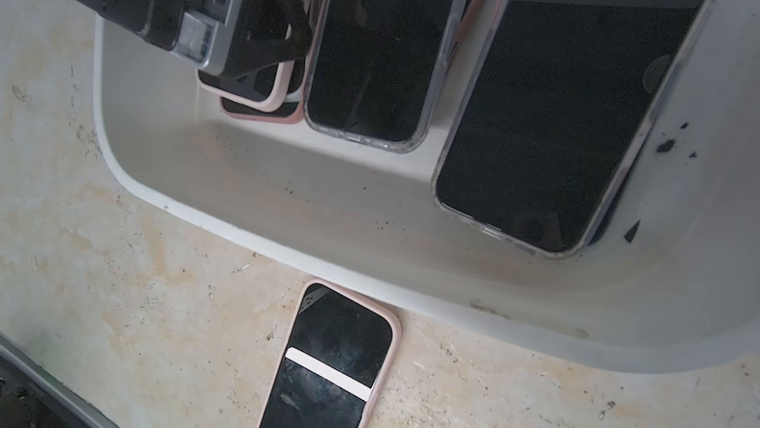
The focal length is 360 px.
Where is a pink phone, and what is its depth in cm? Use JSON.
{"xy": [343, 336], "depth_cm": 24.4}
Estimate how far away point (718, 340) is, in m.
0.115
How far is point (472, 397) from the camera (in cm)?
21.8
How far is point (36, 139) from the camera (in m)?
0.383
